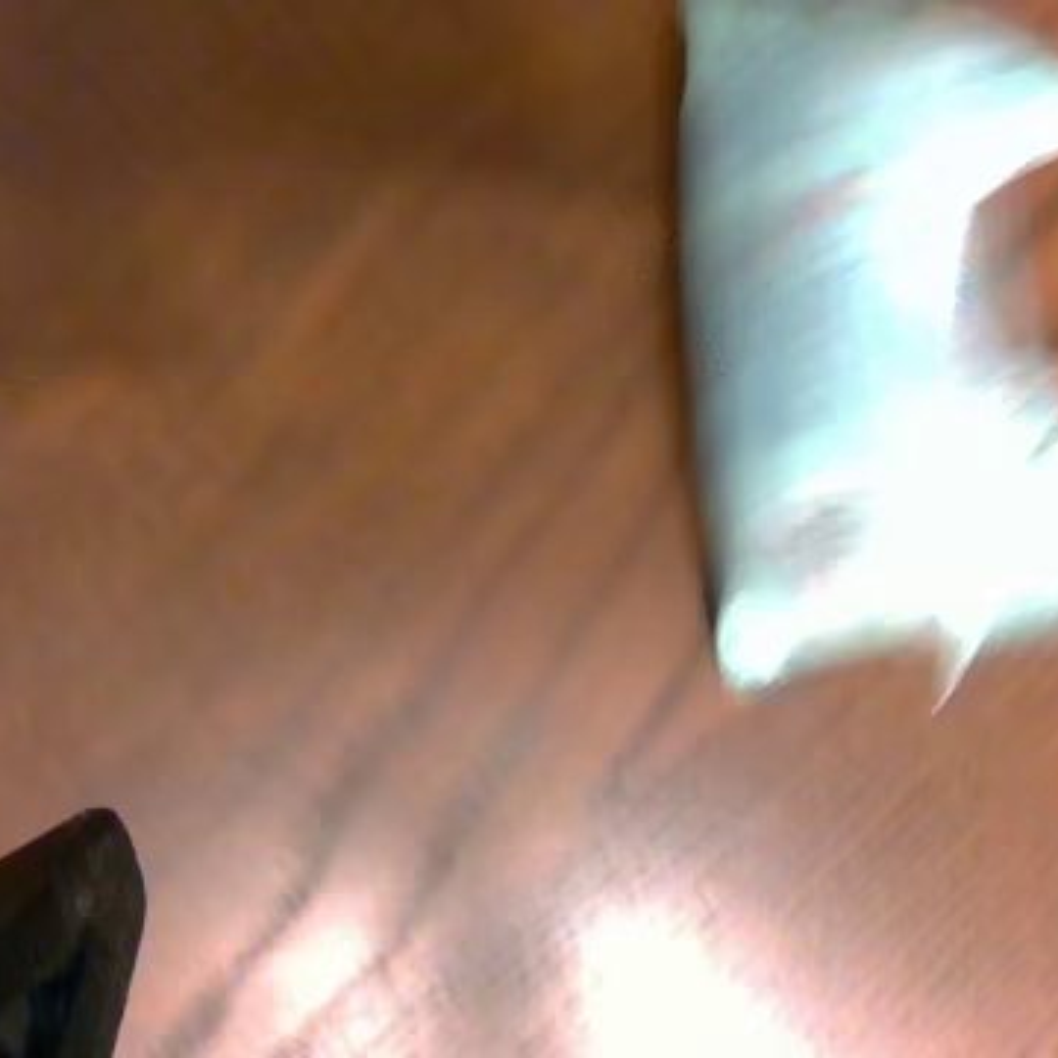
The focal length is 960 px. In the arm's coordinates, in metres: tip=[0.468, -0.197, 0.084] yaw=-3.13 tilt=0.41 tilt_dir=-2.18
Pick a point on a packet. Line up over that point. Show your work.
Packet: at (938, 518)
Going straight down, the gripper lands at: (478, 661)
Offset right in the image ≈ 0.095 m
Offset up in the image ≈ 0.026 m
Image right, in the arm's axes = (cos(yaw), sin(yaw)) = (cos(-3.13), sin(-3.13)) = (-1.000, -0.012)
Image up, in the arm's axes = (-sin(yaw), cos(yaw)) = (0.012, -1.000)
Move = offset right × image right + offset up × image up = 0.095 × (-1.000, -0.012) + 0.026 × (0.012, -1.000) = (-0.095, -0.027) m
Target = tip + move = (0.468, -0.197) + (-0.095, -0.027) = (0.373, -0.224) m
Distance to move = √((-0.095)² + (-0.027)²) = 0.099 m
Lined up before the move (within 0.02 m)? 0.099 ≥ 0.02, so no
